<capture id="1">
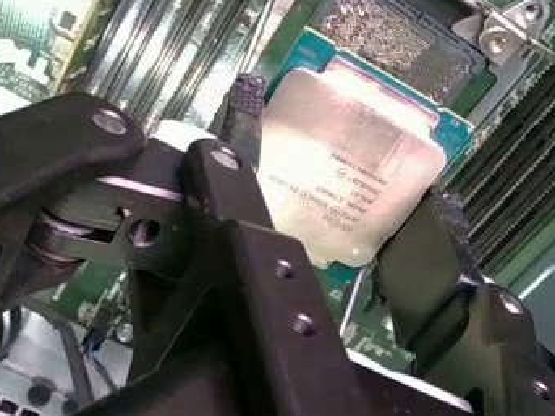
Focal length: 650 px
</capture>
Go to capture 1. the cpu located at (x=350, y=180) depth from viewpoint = 15 centimetres
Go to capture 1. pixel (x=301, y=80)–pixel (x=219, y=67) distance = 7 centimetres
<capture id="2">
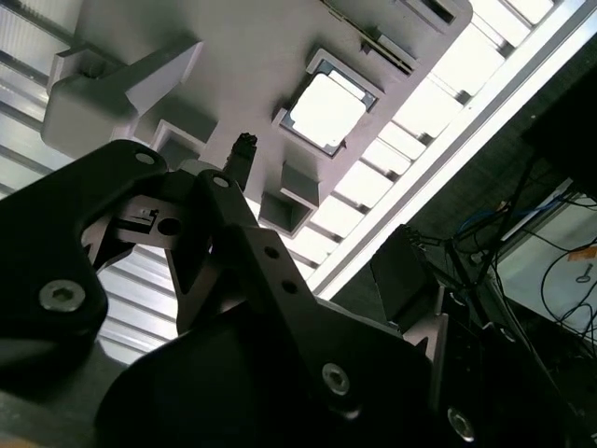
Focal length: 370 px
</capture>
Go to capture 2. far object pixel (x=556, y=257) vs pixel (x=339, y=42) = pixel (x=556, y=257)
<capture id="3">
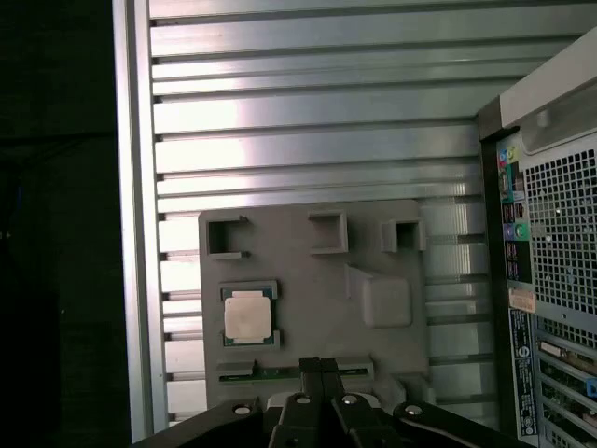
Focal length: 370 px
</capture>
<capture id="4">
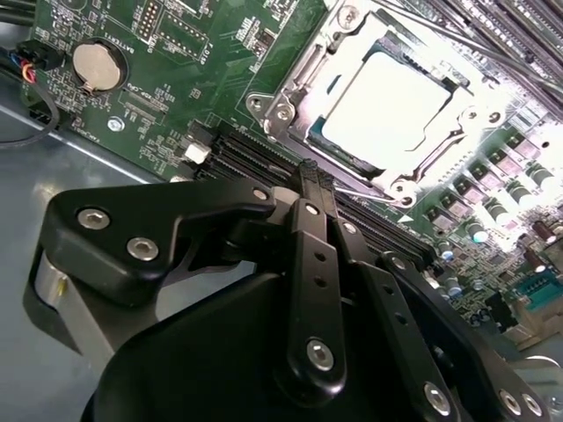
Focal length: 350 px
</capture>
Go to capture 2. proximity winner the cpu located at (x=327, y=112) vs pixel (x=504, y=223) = the cpu located at (x=327, y=112)
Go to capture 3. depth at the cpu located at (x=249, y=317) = 35 centimetres
